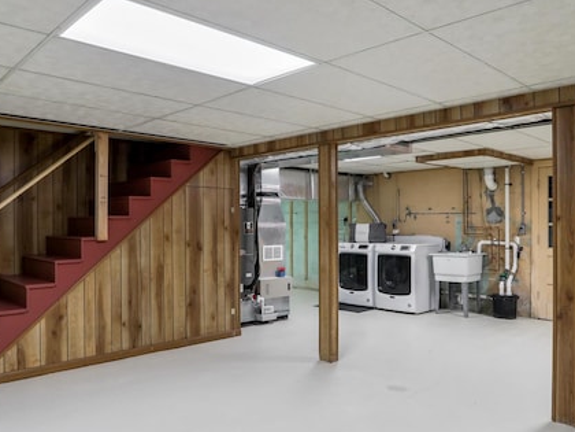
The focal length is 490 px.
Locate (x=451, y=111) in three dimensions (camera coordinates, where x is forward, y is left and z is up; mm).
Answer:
(3601, -1188, 753)

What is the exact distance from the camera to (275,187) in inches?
257

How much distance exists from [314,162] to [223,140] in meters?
1.88

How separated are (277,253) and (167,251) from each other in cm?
171

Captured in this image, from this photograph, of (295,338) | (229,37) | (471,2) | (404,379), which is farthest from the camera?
(295,338)

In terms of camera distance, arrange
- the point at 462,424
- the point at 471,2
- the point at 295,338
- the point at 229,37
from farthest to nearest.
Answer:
the point at 295,338, the point at 462,424, the point at 229,37, the point at 471,2

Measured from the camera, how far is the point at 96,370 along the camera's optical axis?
4261mm

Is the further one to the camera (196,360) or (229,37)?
(196,360)

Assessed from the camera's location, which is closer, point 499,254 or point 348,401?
point 348,401

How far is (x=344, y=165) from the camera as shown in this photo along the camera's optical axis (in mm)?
7040

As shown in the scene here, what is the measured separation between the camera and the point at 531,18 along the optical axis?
81.0 inches

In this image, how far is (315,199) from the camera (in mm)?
8551

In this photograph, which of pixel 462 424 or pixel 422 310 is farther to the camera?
pixel 422 310

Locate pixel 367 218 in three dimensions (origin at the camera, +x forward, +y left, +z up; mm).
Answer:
(8724, -1418, -54)

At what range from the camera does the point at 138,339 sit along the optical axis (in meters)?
4.83

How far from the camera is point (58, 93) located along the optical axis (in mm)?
3214

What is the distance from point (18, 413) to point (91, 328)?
4.19 feet

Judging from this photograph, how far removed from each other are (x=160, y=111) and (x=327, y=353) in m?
2.55

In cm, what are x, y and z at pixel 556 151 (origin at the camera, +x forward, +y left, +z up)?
(314, -171, 41)

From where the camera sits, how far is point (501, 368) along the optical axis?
14.1ft

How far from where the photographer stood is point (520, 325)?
239 inches

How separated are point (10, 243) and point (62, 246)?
508 millimetres

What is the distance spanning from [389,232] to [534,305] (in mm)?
2468
